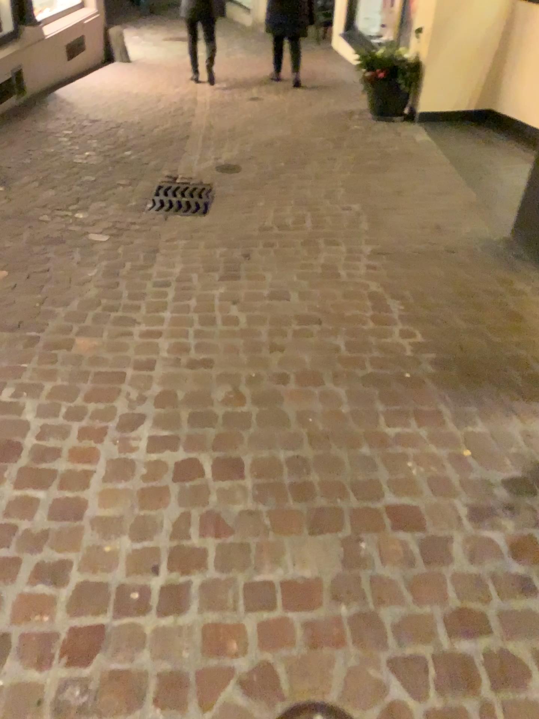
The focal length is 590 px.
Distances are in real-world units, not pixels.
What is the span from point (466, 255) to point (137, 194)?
82.6 inches

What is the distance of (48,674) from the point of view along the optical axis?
1.22m

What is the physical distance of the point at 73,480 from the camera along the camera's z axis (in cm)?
169

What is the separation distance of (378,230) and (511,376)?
1478 mm

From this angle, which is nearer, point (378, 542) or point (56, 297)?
point (378, 542)

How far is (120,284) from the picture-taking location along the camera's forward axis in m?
2.74

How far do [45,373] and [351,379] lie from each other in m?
1.10

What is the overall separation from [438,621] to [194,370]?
1195 mm

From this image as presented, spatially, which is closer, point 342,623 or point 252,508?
point 342,623

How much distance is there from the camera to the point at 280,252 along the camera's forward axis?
122 inches

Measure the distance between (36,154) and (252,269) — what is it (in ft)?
8.07

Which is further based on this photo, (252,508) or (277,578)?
(252,508)

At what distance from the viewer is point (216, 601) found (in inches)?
54.1

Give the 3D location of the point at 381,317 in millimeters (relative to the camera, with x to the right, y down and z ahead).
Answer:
(489, -148, 2533)

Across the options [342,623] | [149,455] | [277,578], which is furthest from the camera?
[149,455]

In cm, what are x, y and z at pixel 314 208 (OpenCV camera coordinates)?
(29, -91, 370)

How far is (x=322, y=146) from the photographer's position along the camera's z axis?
4.97m

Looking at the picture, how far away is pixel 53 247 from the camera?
9.96 ft

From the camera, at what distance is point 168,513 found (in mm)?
1597

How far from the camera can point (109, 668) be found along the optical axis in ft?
4.04

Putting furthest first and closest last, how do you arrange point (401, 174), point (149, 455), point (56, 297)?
point (401, 174) > point (56, 297) > point (149, 455)

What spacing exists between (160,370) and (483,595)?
129 cm

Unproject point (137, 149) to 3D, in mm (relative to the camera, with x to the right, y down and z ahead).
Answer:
(-1050, -1628, 4715)
